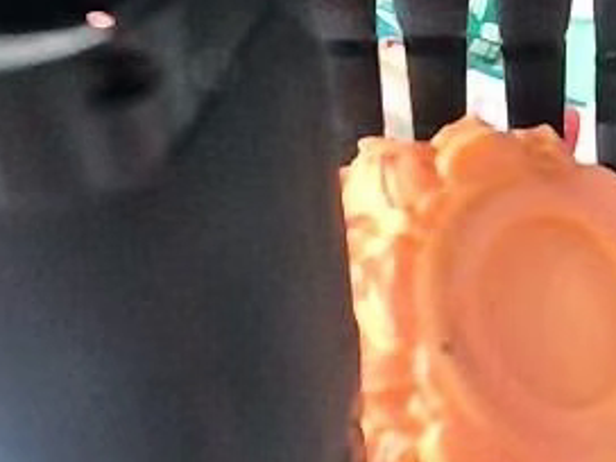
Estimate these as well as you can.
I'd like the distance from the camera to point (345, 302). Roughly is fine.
It's roughly 7 centimeters from the lens.
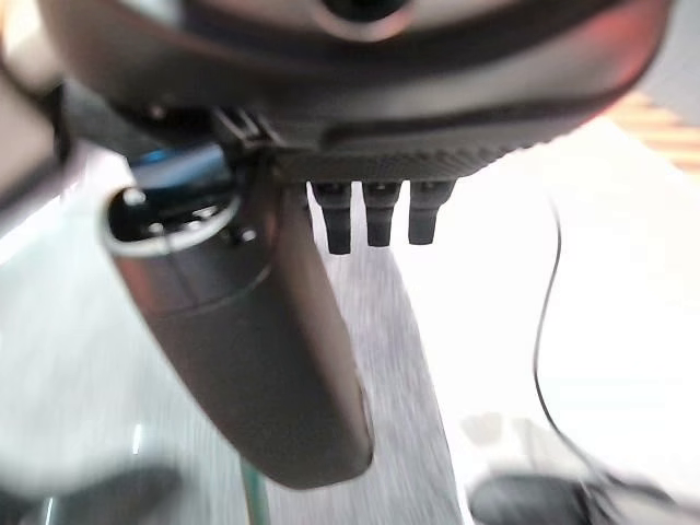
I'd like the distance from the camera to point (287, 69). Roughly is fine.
It's roughly 4 centimeters from the lens.
